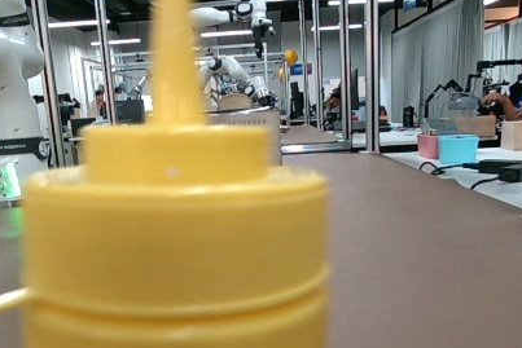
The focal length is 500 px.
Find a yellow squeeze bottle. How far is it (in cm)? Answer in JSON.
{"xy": [176, 269], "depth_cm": 8.6}
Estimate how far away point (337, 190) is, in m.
1.06
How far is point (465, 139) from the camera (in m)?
1.45
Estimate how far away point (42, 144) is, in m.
1.20
